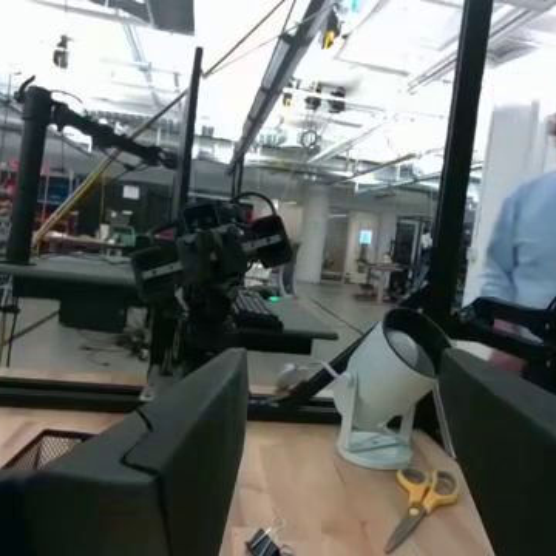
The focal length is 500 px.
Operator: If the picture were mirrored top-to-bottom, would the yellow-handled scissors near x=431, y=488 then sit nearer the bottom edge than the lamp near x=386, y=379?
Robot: No
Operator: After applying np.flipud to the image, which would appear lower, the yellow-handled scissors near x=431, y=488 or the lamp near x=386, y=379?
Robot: The lamp
